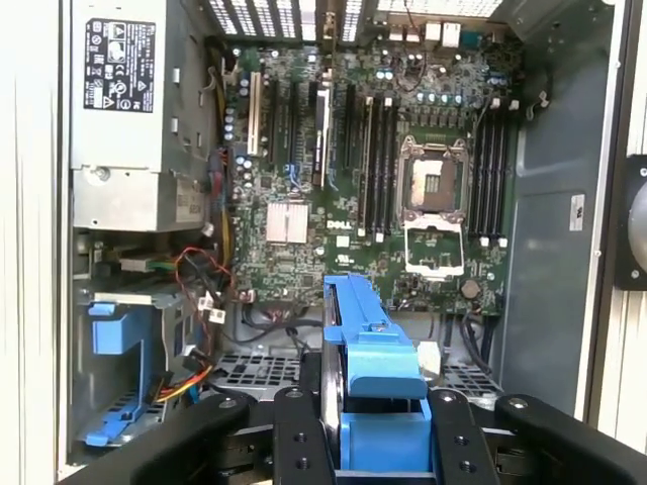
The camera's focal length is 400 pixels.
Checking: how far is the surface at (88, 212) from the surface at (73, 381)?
around 0.137 m

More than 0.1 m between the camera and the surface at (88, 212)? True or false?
true

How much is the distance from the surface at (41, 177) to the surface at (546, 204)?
around 0.552 m

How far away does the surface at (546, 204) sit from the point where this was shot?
around 0.380 m

